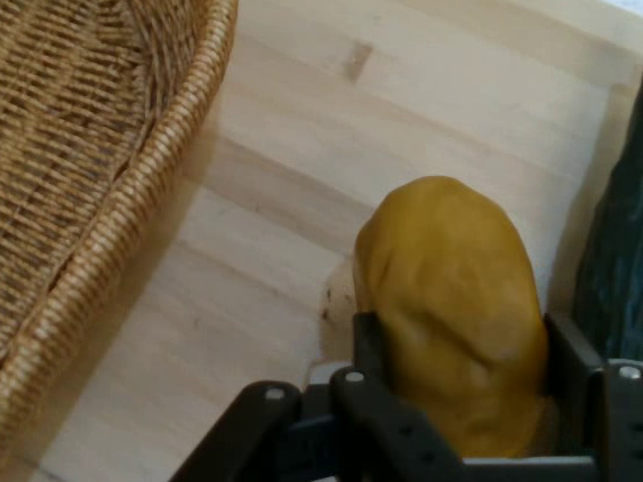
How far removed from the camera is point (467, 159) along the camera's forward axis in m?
0.273

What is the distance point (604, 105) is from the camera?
279mm

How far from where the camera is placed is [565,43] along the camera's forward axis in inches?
11.43

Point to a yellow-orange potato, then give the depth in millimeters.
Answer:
[453, 300], 170 millimeters

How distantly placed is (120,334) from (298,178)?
0.290 feet

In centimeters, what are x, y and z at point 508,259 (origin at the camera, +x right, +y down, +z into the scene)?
(4.8, 0.5, 17.7)

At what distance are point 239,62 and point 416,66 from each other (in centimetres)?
7.5

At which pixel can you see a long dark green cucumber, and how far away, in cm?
(637, 221), 22.3 cm

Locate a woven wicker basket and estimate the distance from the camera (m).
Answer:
(139,175), 0.197 m

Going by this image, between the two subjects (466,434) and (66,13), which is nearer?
(466,434)

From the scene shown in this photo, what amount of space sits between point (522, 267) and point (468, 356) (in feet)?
0.095

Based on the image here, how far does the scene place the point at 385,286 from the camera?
178 mm

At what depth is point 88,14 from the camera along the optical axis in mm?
301

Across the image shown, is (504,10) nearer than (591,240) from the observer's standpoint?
No

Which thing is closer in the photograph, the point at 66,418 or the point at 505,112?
the point at 66,418

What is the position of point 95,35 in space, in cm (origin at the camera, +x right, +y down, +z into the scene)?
(-9.6, -8.7, 29.7)

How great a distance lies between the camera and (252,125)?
0.281 m

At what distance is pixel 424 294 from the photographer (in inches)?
6.79

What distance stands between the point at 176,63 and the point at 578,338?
0.193 meters

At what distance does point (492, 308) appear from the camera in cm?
16.9
